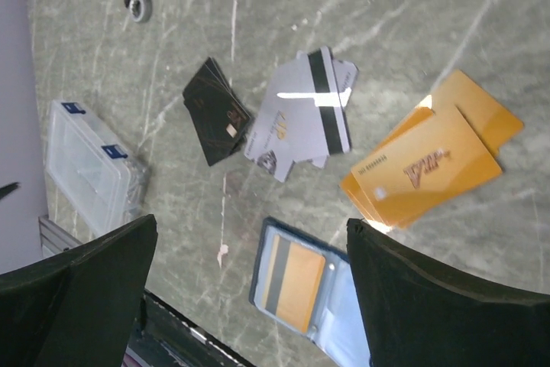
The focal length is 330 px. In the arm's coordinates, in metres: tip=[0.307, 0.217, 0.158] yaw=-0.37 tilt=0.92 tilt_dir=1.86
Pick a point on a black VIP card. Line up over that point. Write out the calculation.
Black VIP card: at (221, 116)
Spot straight below the gripper: (371, 179)
Offset right in the image ≈ -0.158 m
Offset up in the image ≈ 0.049 m
Image right, in the arm's axes = (cos(yaw), sin(yaw)) = (cos(-0.37), sin(-0.37)) = (0.932, -0.362)
Image up, in the arm's axes = (-sin(yaw), cos(yaw)) = (0.362, 0.932)
Move = offset right × image right + offset up × image up = -0.158 × (0.932, -0.362) + 0.049 × (0.362, 0.932) = (-0.130, 0.103) m
Goal = tip + move = (0.307, 0.217) + (-0.130, 0.103) = (0.177, 0.320) m
Distance to move = √((-0.130)² + 0.103²) = 0.166 m
Lined up already (within 0.02 m)? 0.166 ≥ 0.02, so no
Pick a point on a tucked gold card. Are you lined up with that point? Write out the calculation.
Tucked gold card: at (295, 271)
Spot straight below the gripper: (371, 179)
Offset right in the image ≈ -0.064 m
Offset up in the image ≈ -0.093 m
Image right, in the arm's axes = (cos(yaw), sin(yaw)) = (cos(-0.37), sin(-0.37)) = (0.932, -0.362)
Image up, in the arm's axes = (-sin(yaw), cos(yaw)) = (0.362, 0.932)
Move = offset right × image right + offset up × image up = -0.064 × (0.932, -0.362) + (-0.093) × (0.362, 0.932) = (-0.093, -0.064) m
Goal = tip + move = (0.307, 0.217) + (-0.093, -0.064) = (0.214, 0.153) m
Distance to move = √((-0.093)² + (-0.064)²) = 0.113 m
Lined up (within 0.02 m)? 0.113 ≥ 0.02, so no
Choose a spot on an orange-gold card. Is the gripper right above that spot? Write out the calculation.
Orange-gold card: at (437, 162)
Spot straight below the gripper: (371, 179)
Offset right in the image ≈ 0.046 m
Offset up in the image ≈ 0.018 m
Image right, in the arm's axes = (cos(yaw), sin(yaw)) = (cos(-0.37), sin(-0.37)) = (0.932, -0.362)
Image up, in the arm's axes = (-sin(yaw), cos(yaw)) = (0.362, 0.932)
Move = offset right × image right + offset up × image up = 0.046 × (0.932, -0.362) + 0.018 × (0.362, 0.932) = (0.049, 0.000) m
Goal = tip + move = (0.307, 0.217) + (0.049, 0.000) = (0.356, 0.217) m
Distance to move = √(0.049² + 0.000²) = 0.049 m
Lined up (within 0.02 m)? 0.049 ≥ 0.02, so no
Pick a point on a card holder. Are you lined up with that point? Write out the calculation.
Card holder: at (302, 292)
Spot straight below the gripper: (371, 179)
Offset right in the image ≈ -0.056 m
Offset up in the image ≈ -0.113 m
Image right, in the arm's axes = (cos(yaw), sin(yaw)) = (cos(-0.37), sin(-0.37)) = (0.932, -0.362)
Image up, in the arm's axes = (-sin(yaw), cos(yaw)) = (0.362, 0.932)
Move = offset right × image right + offset up × image up = -0.056 × (0.932, -0.362) + (-0.113) × (0.362, 0.932) = (-0.093, -0.085) m
Goal = tip + move = (0.307, 0.217) + (-0.093, -0.085) = (0.214, 0.132) m
Distance to move = √((-0.093)² + (-0.085)²) = 0.126 m
Lined up (within 0.02 m)? 0.126 ≥ 0.02, so no
